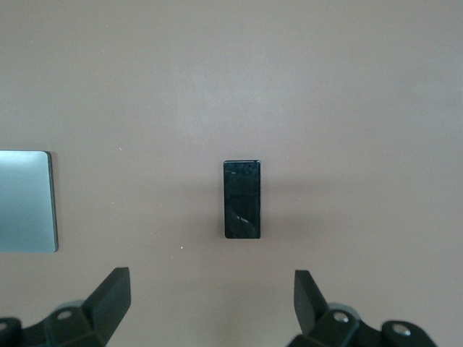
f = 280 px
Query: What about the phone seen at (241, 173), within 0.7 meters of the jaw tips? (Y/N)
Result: Y.
